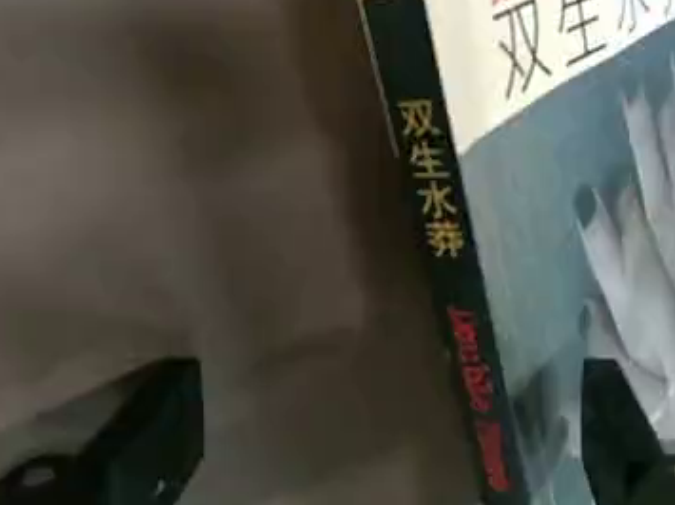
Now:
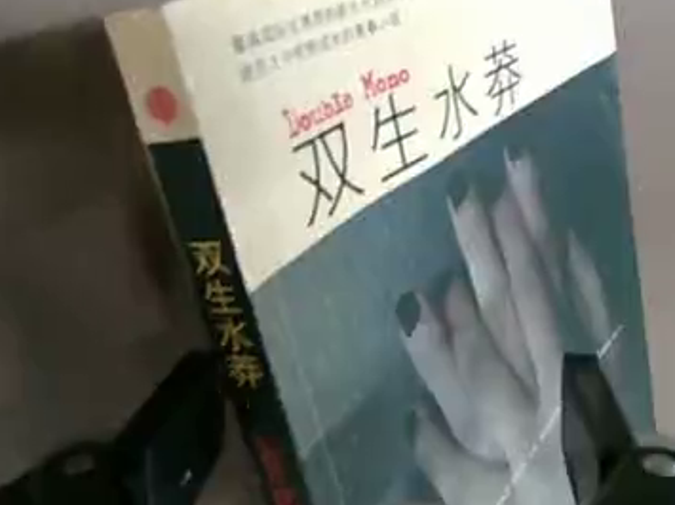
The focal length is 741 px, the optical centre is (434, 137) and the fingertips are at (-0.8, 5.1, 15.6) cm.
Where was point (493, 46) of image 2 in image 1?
out of view
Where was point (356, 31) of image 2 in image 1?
out of view
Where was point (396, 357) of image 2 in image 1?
[574, 249]
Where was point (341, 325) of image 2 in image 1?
[530, 207]
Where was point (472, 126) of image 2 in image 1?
[644, 22]
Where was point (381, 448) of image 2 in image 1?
[559, 340]
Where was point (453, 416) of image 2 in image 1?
[620, 319]
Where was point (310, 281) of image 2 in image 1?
[506, 156]
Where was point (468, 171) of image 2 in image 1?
[639, 69]
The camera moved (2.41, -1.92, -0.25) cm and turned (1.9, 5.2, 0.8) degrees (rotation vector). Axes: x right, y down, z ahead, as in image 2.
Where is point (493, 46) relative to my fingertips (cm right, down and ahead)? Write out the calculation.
In image 1: out of view, so can't triangulate
Depth ≈ 18.9 cm
Right of the camera = (x - centre x) × depth / focal length = (493 - 434) × 18.9 / 741 = 1.5 cm
Down from the camera = (y - centre y) × depth / focal length = (46 - 137) × 18.9 / 741 = -2.3 cm
Offset = (right, down, depth) - fingertips = (1.5, -2.3, 18.9) - (-0.8, 5.1, 15.6) = (2.3, -7.4, 3.3) cm
Would closing now pinch that exact spot? no
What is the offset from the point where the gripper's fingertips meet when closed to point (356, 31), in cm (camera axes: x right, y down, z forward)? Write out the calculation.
In image 1: out of view, so can't triangulate
Depth ≈ 14.8 cm
Right of the camera = (x - centre x) × depth / focal length = (356 - 434) × 14.8 / 741 = -1.6 cm
Down from the camera = (y - centre y) × depth / focal length = (31 - 137) × 14.8 / 741 = -2.1 cm
Offset = (right, down, depth) - fingertips = (-1.6, -2.1, 14.8) - (-0.8, 5.1, 15.6) = (-0.8, -7.2, -0.8) cm
Would closing now pinch that exact spot? no
